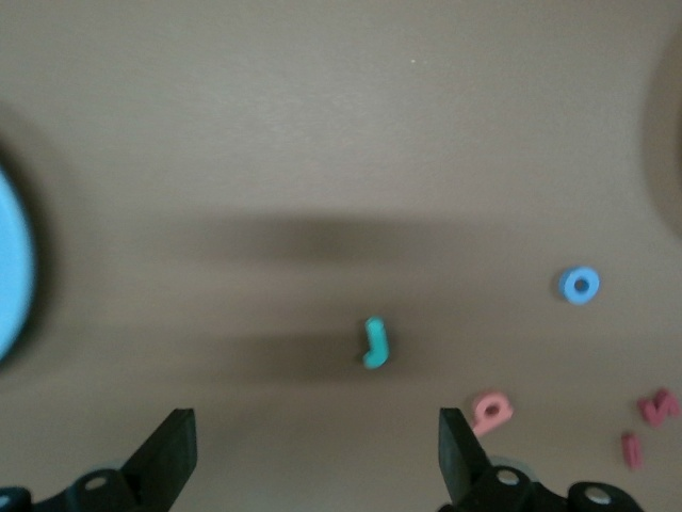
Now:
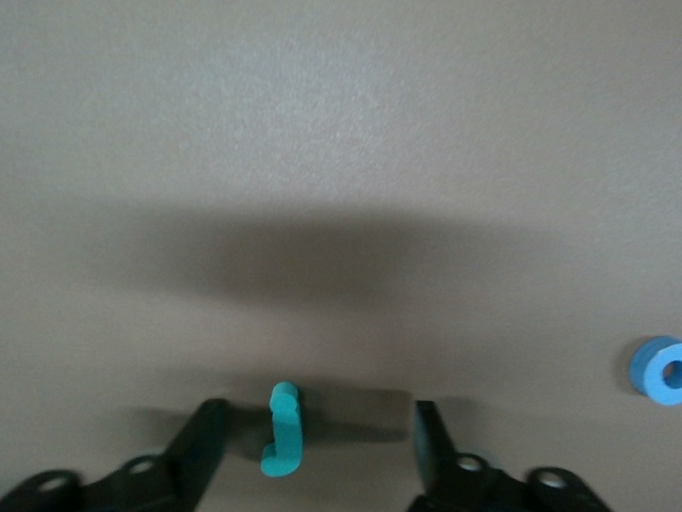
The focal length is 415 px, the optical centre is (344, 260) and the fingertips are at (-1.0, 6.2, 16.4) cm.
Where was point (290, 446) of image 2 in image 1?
[381, 349]
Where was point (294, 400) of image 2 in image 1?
[381, 324]
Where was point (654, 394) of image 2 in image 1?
[572, 299]
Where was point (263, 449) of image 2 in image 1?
[364, 355]
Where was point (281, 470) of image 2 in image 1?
[380, 361]
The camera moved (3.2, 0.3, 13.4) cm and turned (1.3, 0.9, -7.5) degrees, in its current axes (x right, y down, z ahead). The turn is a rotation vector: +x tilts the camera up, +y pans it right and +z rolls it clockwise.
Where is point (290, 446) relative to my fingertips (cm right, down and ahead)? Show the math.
In image 1: (381, 349)
Lens distortion: small
Corrected for the turn = (381, 349) rotated by (-1.3, -0.9, 7.5) degrees = (362, 362)
Parallax in y = 362 - 446 = -84 px
Pixels from centre = 362 - 260 = 102 px
Depth = (focal length * move down - pixels from centre * move ahead) / parallax = (415 * 0.3 - 102 * 13.4) / (-84) = (124.5 - 1366.8) / (-84) = -1242.3 / (-84) = 14.8 cm
Right of the camera = (x - centre x) * depth / focal length = (290 - 344) * 14.8 / 415 = -1.9 cm
Down from the camera = (y - centre y) * depth / focal length = (446 - 260) * 14.8 / 415 = 6.6 cm
Offset = (right, down, depth) - fingertips = (-1.9, 6.6, 14.8) - (-1.0, 6.2, 16.4) = (-0.9, 0.4, -1.6) cm
Between the fingers? yes
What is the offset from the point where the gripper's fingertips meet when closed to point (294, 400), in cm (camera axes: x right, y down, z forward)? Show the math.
In image 1: (381, 324)
Lens distortion: small
Corrected for the turn = (381, 324) rotated by (-1.3, -0.9, 7.5) degrees = (365, 337)
Parallax in x = 365 - 294 = 71 px
Pixels from centre = 365 - 344 = 21 px
Depth = (focal length * move right - pixels from centre * move ahead) / parallax = (415 * 3.2 - 21 * 13.4) / 71 = (1328 - 281.4) / 71 = 1046.6 / 71 = 14.7 cm
Right of the camera = (x - centre x) * depth / focal length = (294 - 344) * 14.7 / 415 = -1.8 cm
Down from the camera = (y - centre y) * depth / focal length = (400 - 260) * 14.7 / 415 = 5.0 cm
Offset = (right, down, depth) - fingertips = (-1.8, 5.0, 14.7) - (-1.0, 6.2, 16.4) = (-0.8, -1.2, -1.7) cm
Between the fingers? maybe
